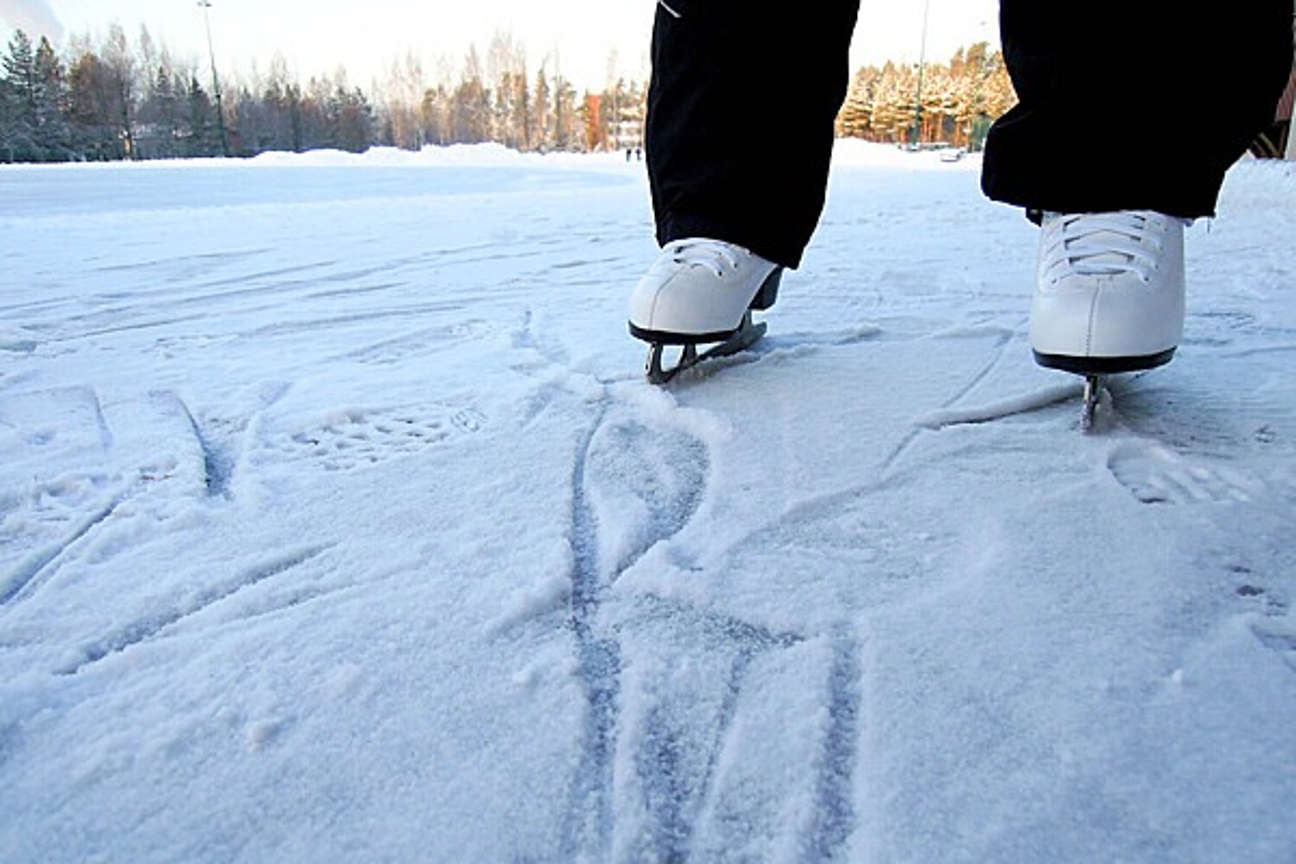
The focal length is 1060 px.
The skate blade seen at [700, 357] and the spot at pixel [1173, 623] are 401 mm apart.
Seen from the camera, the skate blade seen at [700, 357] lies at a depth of 767 mm.
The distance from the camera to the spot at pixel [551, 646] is 427 mm.
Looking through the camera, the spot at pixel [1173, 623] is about 431 mm away.
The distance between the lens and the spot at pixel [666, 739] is 387 mm.
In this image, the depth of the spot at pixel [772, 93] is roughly 771 mm.
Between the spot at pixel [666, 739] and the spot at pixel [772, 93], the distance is 530 mm.
